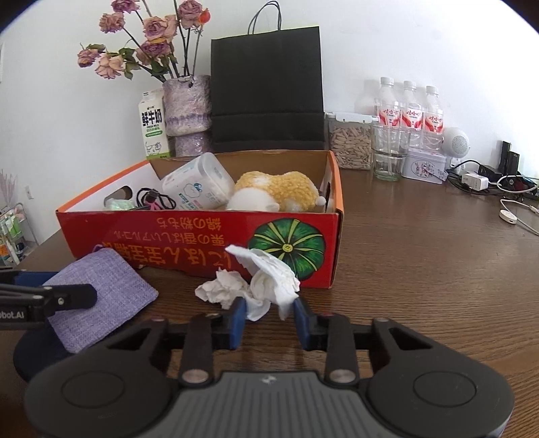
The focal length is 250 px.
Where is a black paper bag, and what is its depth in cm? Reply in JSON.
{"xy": [266, 78], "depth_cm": 45.4}
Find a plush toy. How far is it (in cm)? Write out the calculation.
Position in the image: (290, 192)
Edge pixels: (235, 191), (318, 192)
Size in the image = √((318 - 235)² + (192 - 191)²) = 83 px
Physical size ≈ 9.8 cm
Depth = focal length · physical size / size in the image = 250 · 9.8 / 83 = 29.5 cm
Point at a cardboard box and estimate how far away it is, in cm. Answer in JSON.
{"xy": [189, 242], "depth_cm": 20.3}
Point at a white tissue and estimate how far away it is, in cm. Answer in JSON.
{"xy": [274, 283], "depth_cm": 14.4}
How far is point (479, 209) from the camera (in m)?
0.335
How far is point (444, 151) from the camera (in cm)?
48.7
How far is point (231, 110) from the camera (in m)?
0.504
